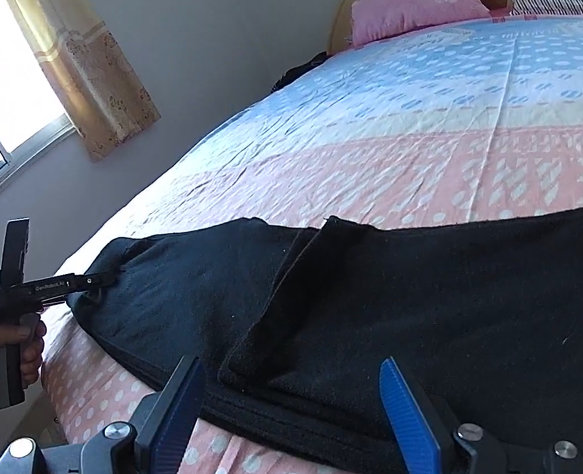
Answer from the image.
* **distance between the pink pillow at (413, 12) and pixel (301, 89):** 66.2 centimetres
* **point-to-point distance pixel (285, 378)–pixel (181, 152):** 170.3 centimetres
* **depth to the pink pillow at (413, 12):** 110.2 centimetres
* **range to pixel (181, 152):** 169.4 centimetres
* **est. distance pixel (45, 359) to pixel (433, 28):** 144.1 centimetres
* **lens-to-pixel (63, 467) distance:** 5.6 centimetres
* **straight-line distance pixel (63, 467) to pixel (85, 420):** 21.9 centimetres
